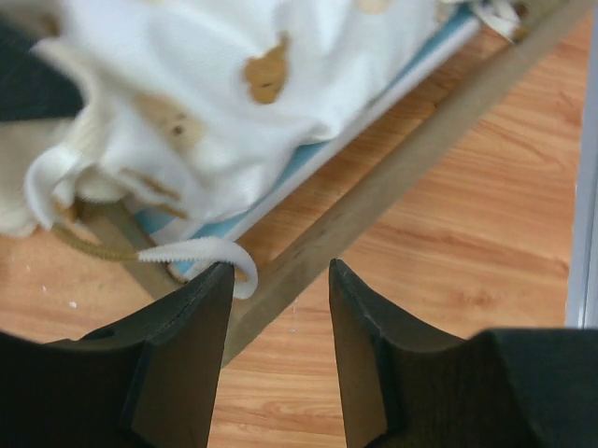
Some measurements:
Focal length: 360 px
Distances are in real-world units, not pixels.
Determine the distance from the point at (285,319) to the point at (356,47). -> 9 in.
If you stretched a string from the point at (88,108) straight to the point at (349,20), how long would it be? -> 5 in.
please estimate depth for the point at (349,20) -> 7 in.
depth of the point at (285,319) -> 13 in.
Depth estimate for the point at (443,266), please. -> 14 in.
